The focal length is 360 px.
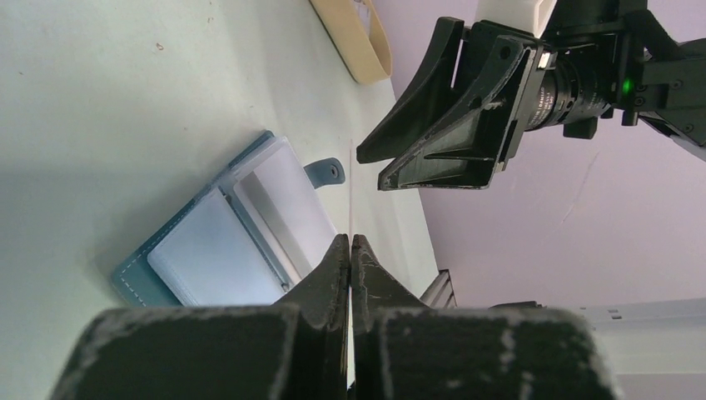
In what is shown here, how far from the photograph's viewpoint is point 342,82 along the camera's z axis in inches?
17.39

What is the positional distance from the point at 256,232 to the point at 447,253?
0.576 m

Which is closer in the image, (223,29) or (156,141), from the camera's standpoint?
(156,141)

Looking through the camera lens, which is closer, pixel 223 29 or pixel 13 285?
pixel 13 285

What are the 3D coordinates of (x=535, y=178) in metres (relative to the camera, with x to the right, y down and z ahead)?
(0.334, -0.042, 0.656)

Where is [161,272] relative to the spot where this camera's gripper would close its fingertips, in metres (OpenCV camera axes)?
(-0.080, 0.012, 0.000)

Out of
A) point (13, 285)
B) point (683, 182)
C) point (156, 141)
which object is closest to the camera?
point (13, 285)

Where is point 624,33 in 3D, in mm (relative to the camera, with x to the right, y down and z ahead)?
(201, -125, 264)

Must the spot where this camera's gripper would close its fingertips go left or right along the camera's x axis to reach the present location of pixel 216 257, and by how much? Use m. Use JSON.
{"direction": "left", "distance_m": 0.068}

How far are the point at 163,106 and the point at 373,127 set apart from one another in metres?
0.351

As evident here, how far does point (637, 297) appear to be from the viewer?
23.93 inches

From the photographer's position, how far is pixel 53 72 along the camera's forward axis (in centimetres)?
14.3

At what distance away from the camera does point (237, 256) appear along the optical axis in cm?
19.3

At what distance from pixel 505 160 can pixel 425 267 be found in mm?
356

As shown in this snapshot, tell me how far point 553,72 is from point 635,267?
1.735ft

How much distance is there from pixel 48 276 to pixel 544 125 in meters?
0.311

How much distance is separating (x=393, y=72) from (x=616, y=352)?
1.980 ft

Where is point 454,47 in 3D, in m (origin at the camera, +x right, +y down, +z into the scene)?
(0.072, -0.112, 0.260)

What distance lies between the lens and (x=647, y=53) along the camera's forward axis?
0.257m

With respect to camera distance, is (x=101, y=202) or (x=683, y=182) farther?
(x=683, y=182)

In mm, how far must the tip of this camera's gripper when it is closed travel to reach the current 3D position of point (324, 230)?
118

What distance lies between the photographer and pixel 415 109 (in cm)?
27.1

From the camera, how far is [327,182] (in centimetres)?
27.7

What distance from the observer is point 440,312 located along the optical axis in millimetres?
33

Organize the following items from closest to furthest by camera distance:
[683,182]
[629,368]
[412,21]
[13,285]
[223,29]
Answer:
[13,285] < [223,29] < [629,368] < [683,182] < [412,21]

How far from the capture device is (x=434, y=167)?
25.0cm

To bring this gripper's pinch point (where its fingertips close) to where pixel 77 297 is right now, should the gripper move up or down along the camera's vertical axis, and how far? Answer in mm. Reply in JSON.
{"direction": "down", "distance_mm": 18}
